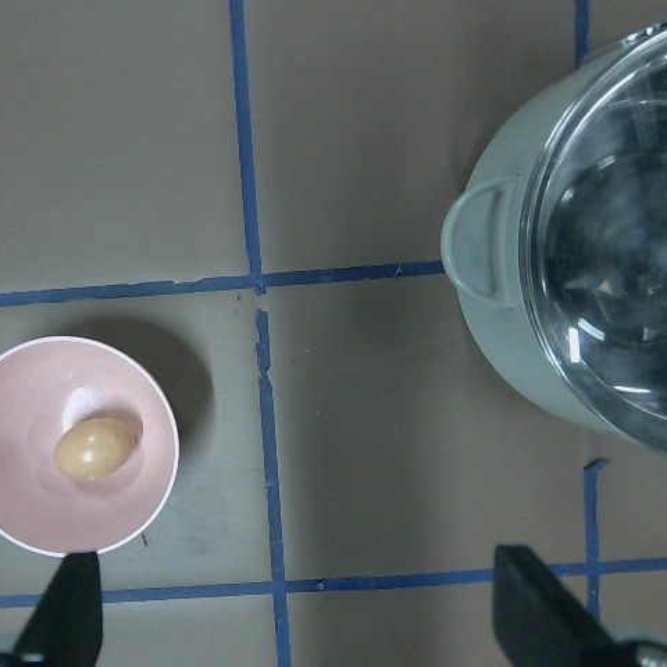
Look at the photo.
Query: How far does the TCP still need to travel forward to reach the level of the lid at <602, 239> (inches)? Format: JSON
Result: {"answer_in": 10.8}
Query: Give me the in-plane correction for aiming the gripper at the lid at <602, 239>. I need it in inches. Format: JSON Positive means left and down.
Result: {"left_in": -8.7, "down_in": -3.6}
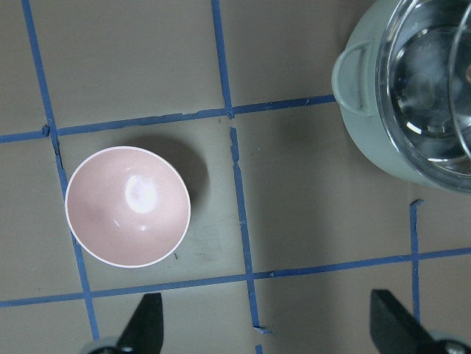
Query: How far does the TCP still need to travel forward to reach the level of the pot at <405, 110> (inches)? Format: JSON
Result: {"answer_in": 10.1}
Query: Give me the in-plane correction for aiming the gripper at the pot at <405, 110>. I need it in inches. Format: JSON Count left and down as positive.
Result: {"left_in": -7.2, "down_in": -4.3}
